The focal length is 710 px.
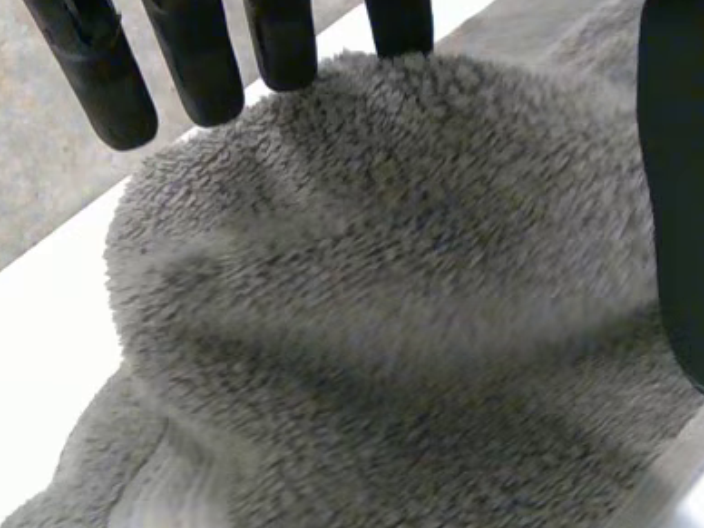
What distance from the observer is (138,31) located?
0.649 m

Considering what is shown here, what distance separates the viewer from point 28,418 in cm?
47.4

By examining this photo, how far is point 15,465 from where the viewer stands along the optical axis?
449 millimetres

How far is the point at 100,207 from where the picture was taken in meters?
0.641

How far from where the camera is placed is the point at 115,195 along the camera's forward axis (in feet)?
2.127

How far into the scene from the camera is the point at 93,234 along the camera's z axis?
2.000 feet

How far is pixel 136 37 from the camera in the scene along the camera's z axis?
0.650 metres
